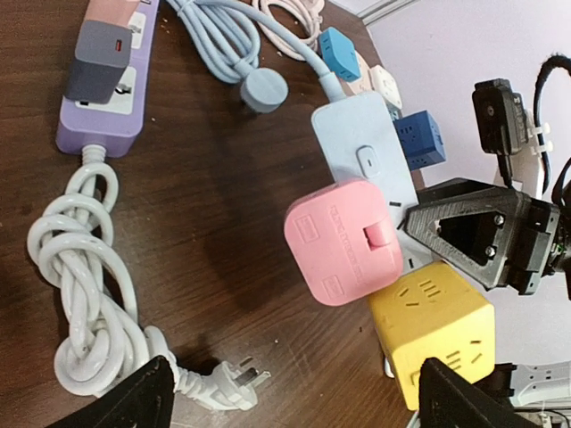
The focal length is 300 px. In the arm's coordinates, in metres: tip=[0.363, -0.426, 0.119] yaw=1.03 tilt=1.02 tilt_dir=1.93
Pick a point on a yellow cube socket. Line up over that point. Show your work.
Yellow cube socket: pixel (431, 314)
Where the gripper would land: (171, 343)
Gap right in the picture ≈ 0.078 m
Gap up in the picture ≈ 0.020 m
Picture right, in the arm's axes = (cos(yaw), sin(yaw)) = (cos(1.03), sin(1.03)) = (0.515, 0.857)
Picture up, in the arm's axes = (-sin(yaw), cos(yaw)) = (-0.857, 0.515)
Move = gap right × picture right + gap up × picture up = 0.078 × (0.515, 0.857) + 0.020 × (-0.857, 0.515) = (0.023, 0.077) m
Target = tip + move = (0.363, -0.426) + (0.023, 0.077) = (0.386, -0.349) m
Length of the move = √(0.023² + 0.077²) = 0.080 m
Lined up before the move (within 0.02 m)? 0.080 ≥ 0.02, so no
